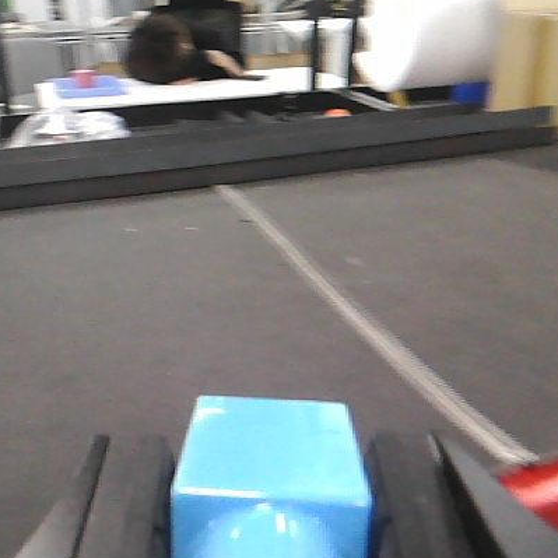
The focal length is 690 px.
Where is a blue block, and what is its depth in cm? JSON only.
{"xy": [270, 485], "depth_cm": 10.3}
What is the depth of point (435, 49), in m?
1.749
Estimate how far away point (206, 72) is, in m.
2.533
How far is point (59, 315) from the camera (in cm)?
82.2
